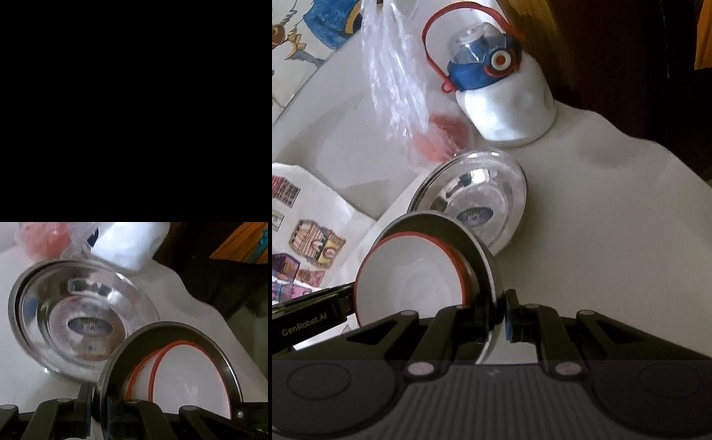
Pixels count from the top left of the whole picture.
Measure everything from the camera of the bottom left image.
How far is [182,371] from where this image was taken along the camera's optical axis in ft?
0.584

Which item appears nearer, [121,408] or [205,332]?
[121,408]

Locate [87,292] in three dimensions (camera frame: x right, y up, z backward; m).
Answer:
(-0.055, 0.047, -0.302)

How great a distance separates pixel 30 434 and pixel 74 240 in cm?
25.6

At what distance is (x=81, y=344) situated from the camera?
27.1 centimetres

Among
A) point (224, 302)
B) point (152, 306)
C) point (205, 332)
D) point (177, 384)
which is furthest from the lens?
point (224, 302)

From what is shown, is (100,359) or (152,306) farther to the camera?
(152,306)

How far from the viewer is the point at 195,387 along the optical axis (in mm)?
181

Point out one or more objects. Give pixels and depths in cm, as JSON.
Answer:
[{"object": "shiny steel plate", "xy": [77, 318], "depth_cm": 28.7}, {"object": "dark-rimmed plate", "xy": [170, 332], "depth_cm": 17.9}]

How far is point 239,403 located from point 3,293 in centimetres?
26.7

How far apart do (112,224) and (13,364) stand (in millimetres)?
205

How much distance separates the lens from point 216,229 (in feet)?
2.013

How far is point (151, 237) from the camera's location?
0.323m

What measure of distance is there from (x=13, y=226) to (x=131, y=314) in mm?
190

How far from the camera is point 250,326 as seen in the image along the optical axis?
175.4 centimetres

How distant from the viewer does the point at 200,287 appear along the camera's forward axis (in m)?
0.895

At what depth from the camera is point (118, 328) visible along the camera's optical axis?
0.987ft

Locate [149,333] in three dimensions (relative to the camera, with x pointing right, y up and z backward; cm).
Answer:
(1.0, -0.2, -16.8)
